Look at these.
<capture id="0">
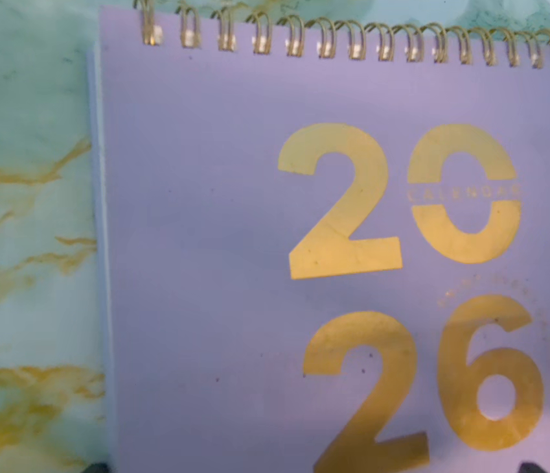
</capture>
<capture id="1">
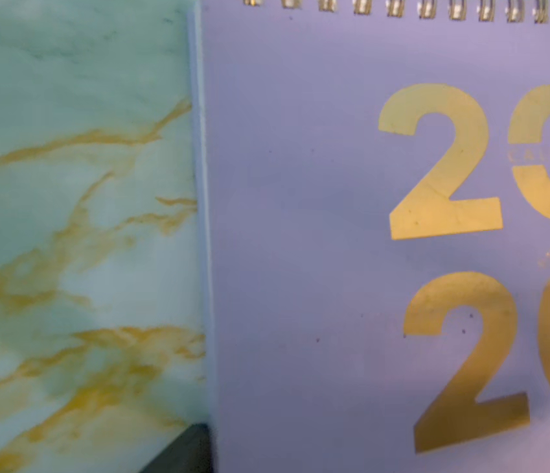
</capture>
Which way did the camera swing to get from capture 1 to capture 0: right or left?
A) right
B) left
A)
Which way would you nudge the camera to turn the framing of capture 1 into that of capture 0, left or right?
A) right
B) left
A)
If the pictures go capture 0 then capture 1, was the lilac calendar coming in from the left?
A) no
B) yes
B)
